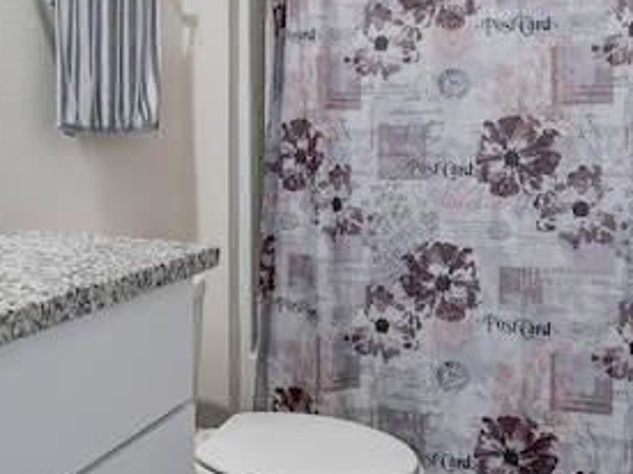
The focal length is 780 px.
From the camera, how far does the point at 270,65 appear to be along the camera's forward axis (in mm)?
2155

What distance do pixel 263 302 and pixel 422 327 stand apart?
45cm

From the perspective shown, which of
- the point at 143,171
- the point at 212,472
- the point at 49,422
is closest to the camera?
the point at 49,422

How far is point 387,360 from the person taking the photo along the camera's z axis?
2.16 meters

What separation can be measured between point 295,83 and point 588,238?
0.85m

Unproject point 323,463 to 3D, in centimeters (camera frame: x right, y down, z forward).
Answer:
(1, 44, 158)

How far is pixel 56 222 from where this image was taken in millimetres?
1633

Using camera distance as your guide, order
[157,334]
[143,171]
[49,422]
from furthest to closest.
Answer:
1. [143,171]
2. [157,334]
3. [49,422]

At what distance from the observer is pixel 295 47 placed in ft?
6.97

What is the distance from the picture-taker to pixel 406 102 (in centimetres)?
207

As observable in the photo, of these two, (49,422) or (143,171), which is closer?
(49,422)

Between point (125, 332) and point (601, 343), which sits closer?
point (125, 332)

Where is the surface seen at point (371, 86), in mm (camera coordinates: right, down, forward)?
(144, -411, 2088)

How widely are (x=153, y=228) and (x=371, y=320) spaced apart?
2.10 ft

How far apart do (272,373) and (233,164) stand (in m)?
0.60

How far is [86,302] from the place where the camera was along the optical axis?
2.74 ft

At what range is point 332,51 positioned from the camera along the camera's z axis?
6.96 ft

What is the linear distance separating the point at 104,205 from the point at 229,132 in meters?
0.48

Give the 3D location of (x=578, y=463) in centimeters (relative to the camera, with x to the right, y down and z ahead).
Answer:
(64, 55, 206)

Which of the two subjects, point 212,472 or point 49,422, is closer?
point 49,422

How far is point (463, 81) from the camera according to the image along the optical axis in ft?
6.63

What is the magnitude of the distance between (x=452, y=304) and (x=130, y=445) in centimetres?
127

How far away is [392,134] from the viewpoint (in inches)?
82.3
